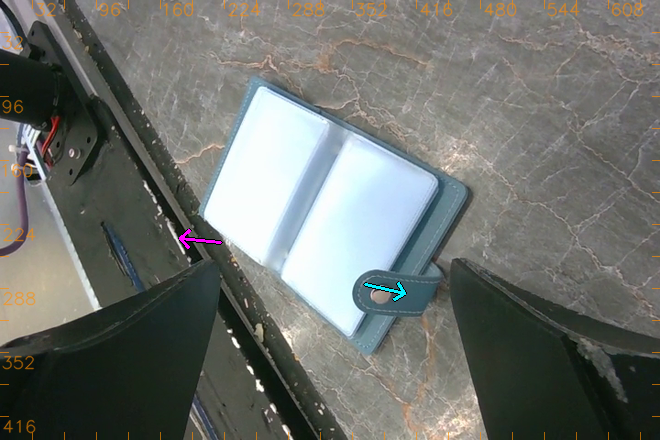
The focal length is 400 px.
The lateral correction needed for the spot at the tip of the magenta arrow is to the left.
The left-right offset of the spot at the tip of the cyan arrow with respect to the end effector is 1.2 inches to the right.
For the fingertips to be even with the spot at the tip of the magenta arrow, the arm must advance 4.0 inches.
